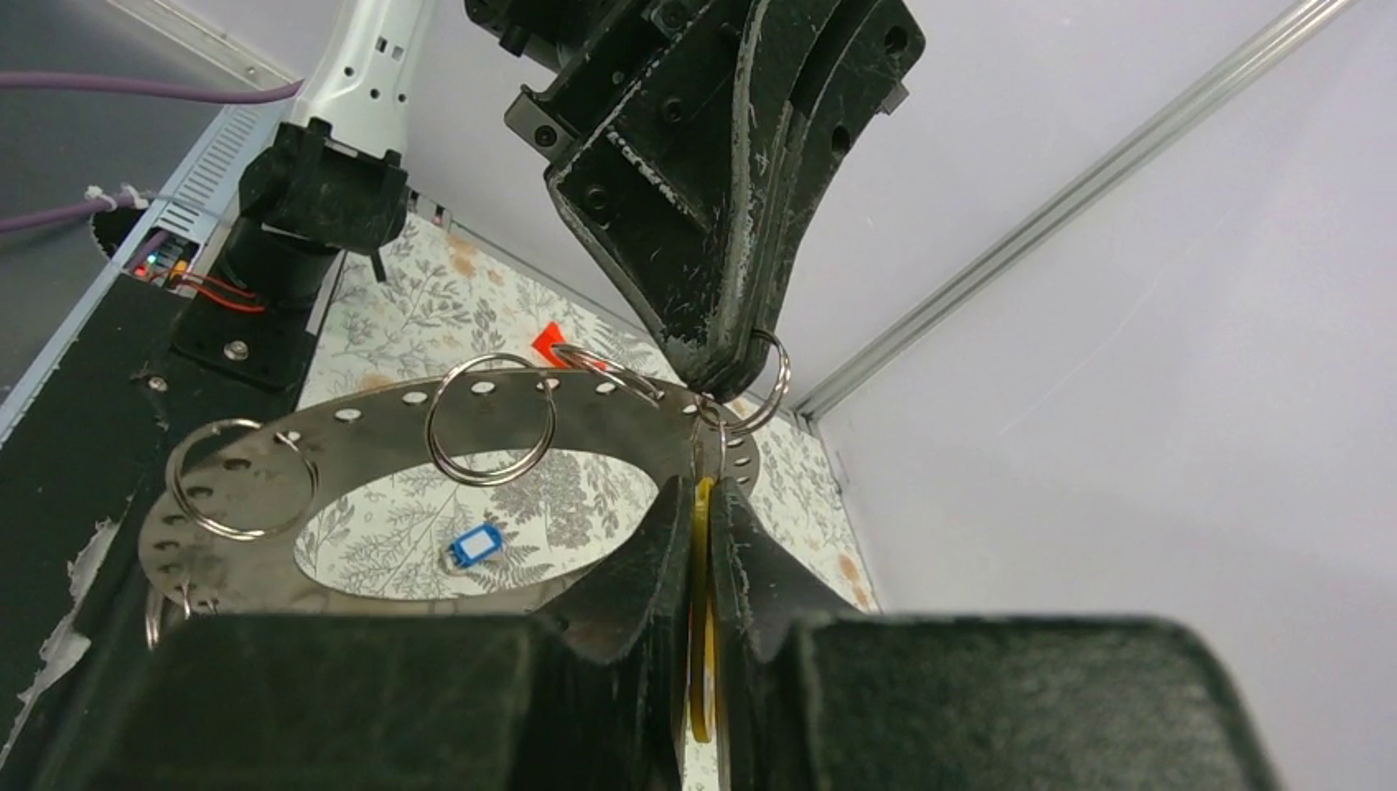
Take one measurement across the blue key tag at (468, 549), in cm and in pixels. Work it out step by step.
Physical span ≈ 4.1 cm
Edges: (451, 560), (498, 532)
Span in pixels = √((498 − 451)² + (560 − 532)²) = 55 px
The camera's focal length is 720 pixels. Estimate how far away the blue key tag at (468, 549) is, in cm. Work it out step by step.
Distance = focal length × physical span / span in pixels = 720 × 4.1 / 55 = 53.7 cm
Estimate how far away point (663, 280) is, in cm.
16.4
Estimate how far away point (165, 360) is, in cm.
44.2
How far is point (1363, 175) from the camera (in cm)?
71.3
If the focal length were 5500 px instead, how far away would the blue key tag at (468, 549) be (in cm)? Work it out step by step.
Distance = focal length × physical span / span in pixels = 5500 × 4.1 / 55 = 410.0 cm
